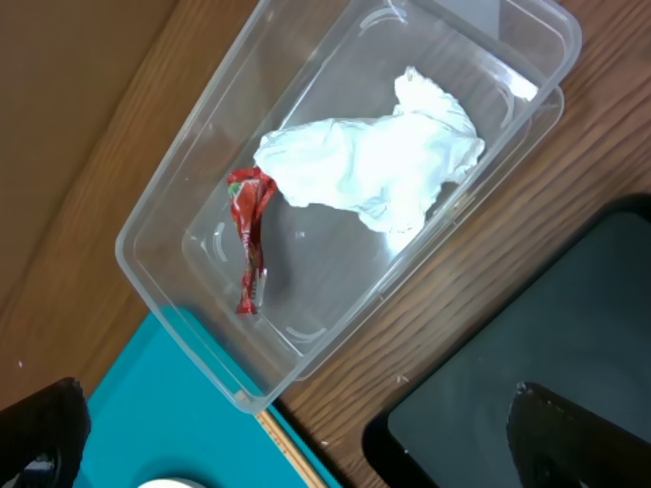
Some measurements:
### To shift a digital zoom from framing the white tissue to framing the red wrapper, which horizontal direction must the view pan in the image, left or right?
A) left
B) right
A)

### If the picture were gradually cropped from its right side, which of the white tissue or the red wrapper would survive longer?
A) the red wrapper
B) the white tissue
A)

